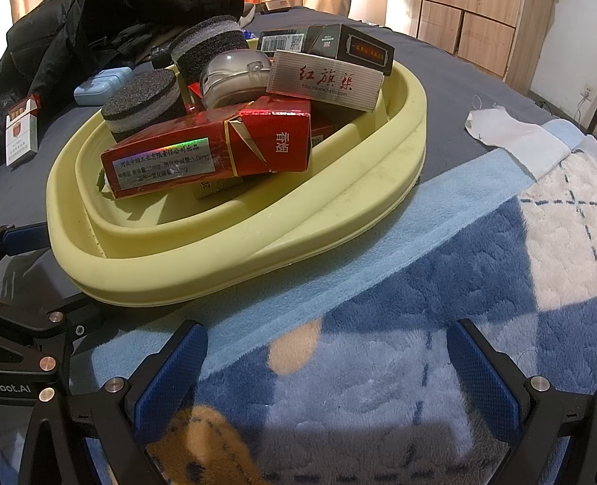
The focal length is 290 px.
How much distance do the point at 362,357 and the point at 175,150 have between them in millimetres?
109

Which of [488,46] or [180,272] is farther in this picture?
[488,46]

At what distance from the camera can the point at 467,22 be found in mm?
1219

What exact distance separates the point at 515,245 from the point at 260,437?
0.148m

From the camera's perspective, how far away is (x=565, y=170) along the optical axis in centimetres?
15.9

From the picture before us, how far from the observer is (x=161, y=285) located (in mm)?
88

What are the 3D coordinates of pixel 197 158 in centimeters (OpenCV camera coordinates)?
(-4.3, -3.5, 11.6)

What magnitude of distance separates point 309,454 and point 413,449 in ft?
0.115

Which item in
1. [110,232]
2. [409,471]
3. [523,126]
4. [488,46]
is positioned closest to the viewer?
[409,471]

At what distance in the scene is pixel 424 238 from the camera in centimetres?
13.1

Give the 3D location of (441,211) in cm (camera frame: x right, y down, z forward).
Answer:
(7.4, -1.6, 14.1)

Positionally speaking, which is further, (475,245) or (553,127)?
(553,127)

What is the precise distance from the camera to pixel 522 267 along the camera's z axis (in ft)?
0.383

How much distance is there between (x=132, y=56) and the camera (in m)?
0.406

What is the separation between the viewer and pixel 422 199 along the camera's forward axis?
14.6 cm

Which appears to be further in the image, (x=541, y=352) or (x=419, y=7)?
(x=419, y=7)

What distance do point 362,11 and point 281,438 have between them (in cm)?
272.4

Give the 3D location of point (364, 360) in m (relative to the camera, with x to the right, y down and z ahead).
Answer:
(0.022, 0.040, 0.094)

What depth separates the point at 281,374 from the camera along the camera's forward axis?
96 mm

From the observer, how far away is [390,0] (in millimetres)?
1633

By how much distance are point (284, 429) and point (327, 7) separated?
2.433 metres

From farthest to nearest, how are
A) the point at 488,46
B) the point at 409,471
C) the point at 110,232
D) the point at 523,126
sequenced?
1. the point at 488,46
2. the point at 523,126
3. the point at 110,232
4. the point at 409,471

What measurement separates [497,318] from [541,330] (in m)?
0.026
